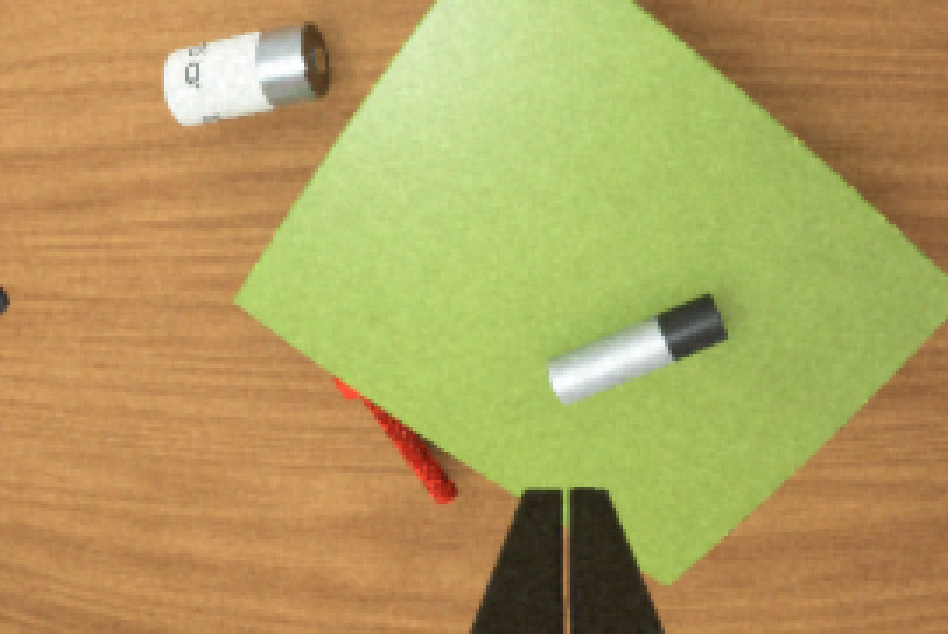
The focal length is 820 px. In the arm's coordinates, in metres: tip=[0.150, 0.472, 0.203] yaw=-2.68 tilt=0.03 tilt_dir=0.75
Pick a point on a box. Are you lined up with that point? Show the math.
Box: pixel (578, 232)
Going straight down, the gripper lands at: (576, 229)
Offset right in the picture ≈ 0.000 m
Offset up in the picture ≈ -0.001 m
Picture right, in the arm's axes = (cos(yaw), sin(yaw)) = (cos(-2.68), sin(-2.68)) = (-0.895, -0.445)
Picture up, in the arm's axes = (-sin(yaw), cos(yaw)) = (0.445, -0.895)
Move = offset right × picture right + offset up × picture up = 0.000 × (-0.895, -0.445) + (-0.001) × (0.445, -0.895) = (0.000, 0.001) m
New position = tip + move = (0.150, 0.472) + (0.000, 0.001) = (0.150, 0.473) m
Length of the move = √(0.000² + 0.001²) = 0.001 m
Lined up (within 0.02 m)? 0.001 < 0.02, so yes
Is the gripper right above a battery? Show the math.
Battery: pixel (638, 348)
Going straight down, the gripper lands at: (576, 229)
Offset right in the picture ≈ 0.017 m
Offset up in the picture ≈ -0.029 m
Picture right, in the arm's axes = (cos(yaw), sin(yaw)) = (cos(-2.68), sin(-2.68)) = (-0.895, -0.445)
Picture up, in the arm's axes = (-sin(yaw), cos(yaw)) = (0.445, -0.895)
Move = offset right × picture right + offset up × picture up = 0.017 × (-0.895, -0.445) + (-0.029) × (0.445, -0.895) = (-0.028, 0.018) m
New position = tip + move = (0.150, 0.472) + (-0.028, 0.018) = (0.122, 0.490) m
Length of the move = √((-0.028)² + 0.018²) = 0.033 m
Lined up (within 0.02 m)? 0.033 ≥ 0.02, so no
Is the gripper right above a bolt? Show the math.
Bolt: pixel (411, 450)
Going straight down, the gripper lands at: (576, 229)
Offset right in the picture ≈ -0.063 m
Offset up in the picture ≈ -0.099 m
Picture right, in the arm's axes = (cos(yaw), sin(yaw)) = (cos(-2.68), sin(-2.68)) = (-0.895, -0.445)
Picture up, in the arm's axes = (-sin(yaw), cos(yaw)) = (0.445, -0.895)
Move = offset right × picture right + offset up × picture up = -0.063 × (-0.895, -0.445) + (-0.099) × (0.445, -0.895) = (0.012, 0.117) m
New position = tip + move = (0.150, 0.472) + (0.012, 0.117) = (0.162, 0.589) m
Length of the move = √(0.012² + 0.117²) = 0.118 m
Lined up (within 0.02 m)? 0.118 ≥ 0.02, so no
